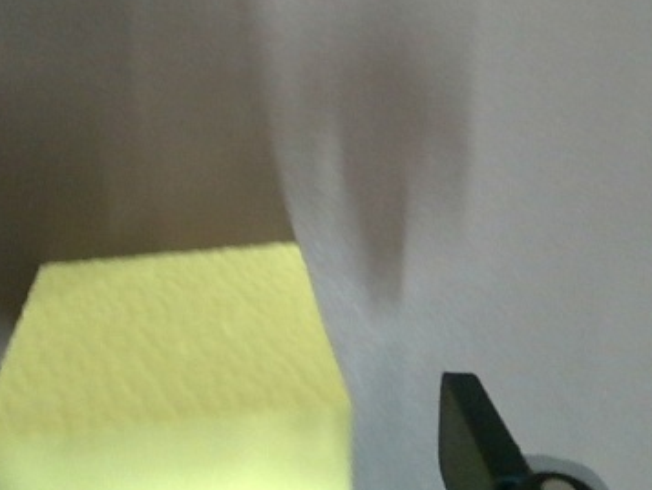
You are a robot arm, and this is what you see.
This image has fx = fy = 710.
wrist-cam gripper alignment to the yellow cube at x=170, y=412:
left 0.006 m, up 0.026 m
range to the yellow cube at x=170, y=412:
0.109 m
